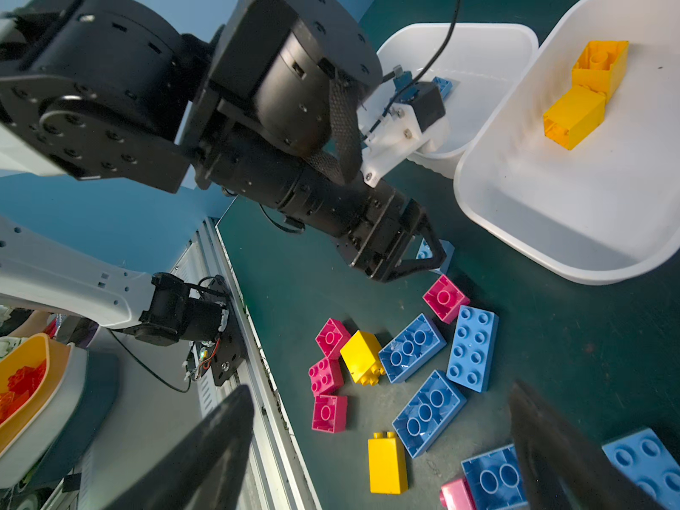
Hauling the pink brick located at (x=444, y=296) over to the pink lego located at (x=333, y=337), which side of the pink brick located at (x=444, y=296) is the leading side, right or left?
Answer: left
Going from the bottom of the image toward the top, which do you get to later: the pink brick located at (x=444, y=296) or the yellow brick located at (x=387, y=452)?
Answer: the pink brick
